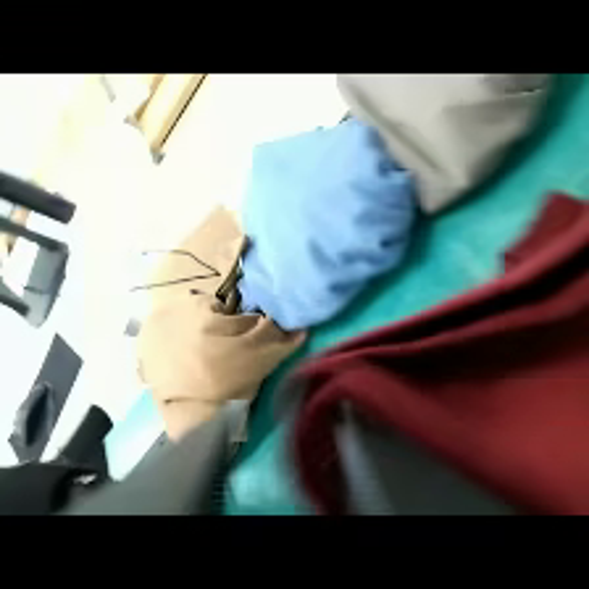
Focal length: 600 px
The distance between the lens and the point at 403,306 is 48.1 cm.
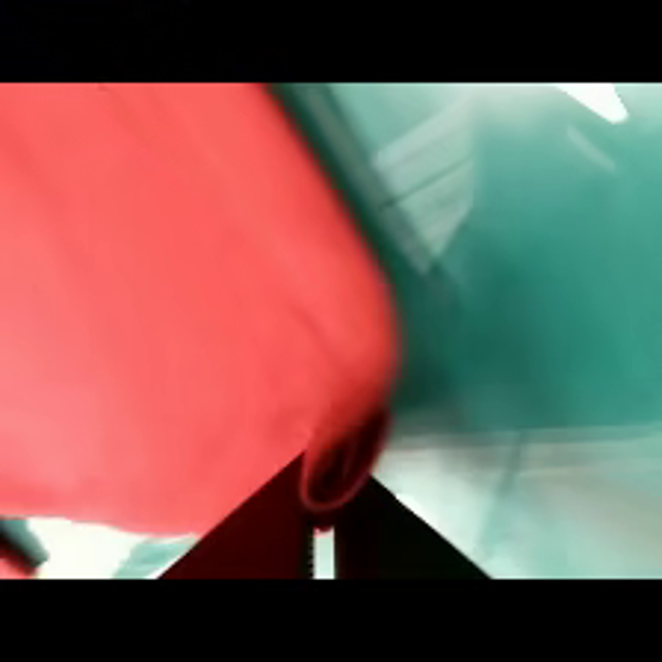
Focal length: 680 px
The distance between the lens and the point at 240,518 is 12.5 cm.
